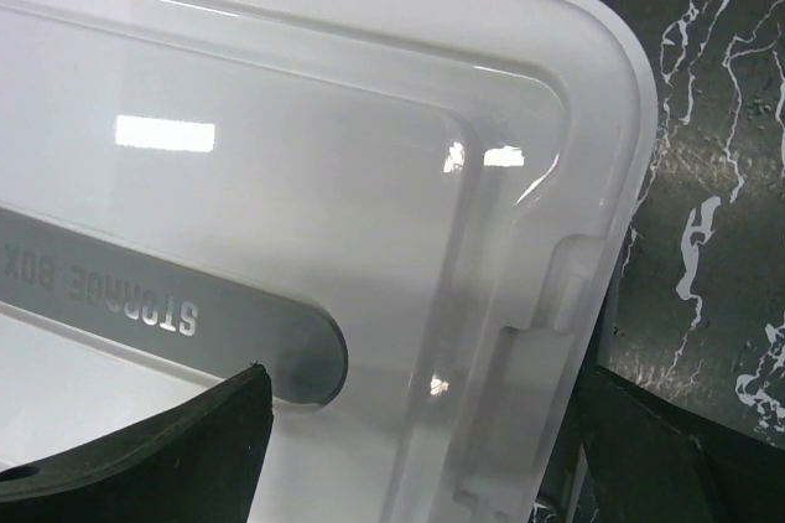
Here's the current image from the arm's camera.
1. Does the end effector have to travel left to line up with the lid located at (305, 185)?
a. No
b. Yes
b.
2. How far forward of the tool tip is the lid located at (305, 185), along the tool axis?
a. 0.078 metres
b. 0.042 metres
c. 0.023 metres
b.
